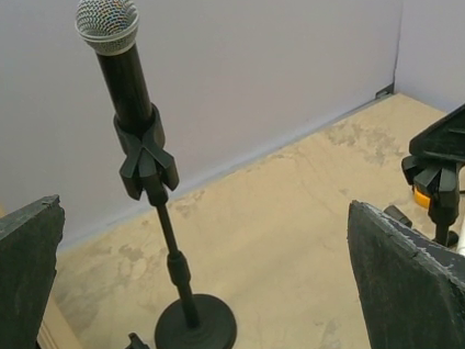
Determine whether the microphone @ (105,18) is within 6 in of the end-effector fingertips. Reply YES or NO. NO
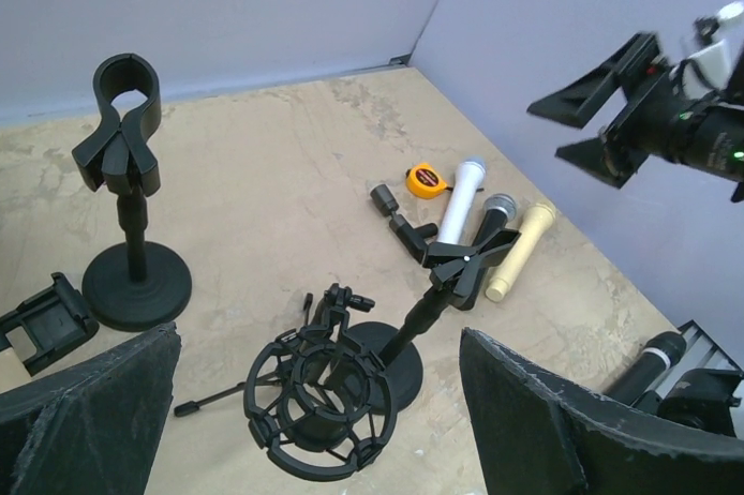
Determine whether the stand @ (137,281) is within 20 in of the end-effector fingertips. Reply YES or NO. YES
